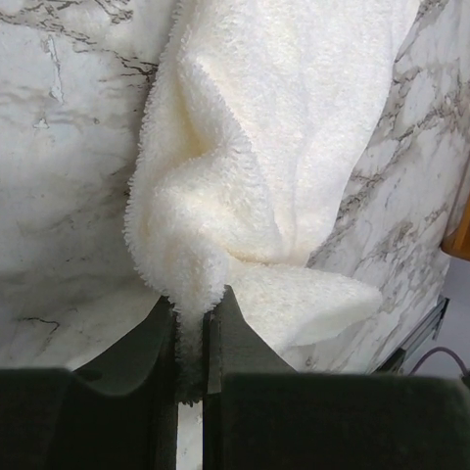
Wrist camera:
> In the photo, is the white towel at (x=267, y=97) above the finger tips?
Yes.
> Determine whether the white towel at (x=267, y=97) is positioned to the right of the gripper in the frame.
Yes.
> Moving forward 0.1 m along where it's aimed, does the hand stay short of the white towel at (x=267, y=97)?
No.
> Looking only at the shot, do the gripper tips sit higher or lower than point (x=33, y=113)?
Lower.
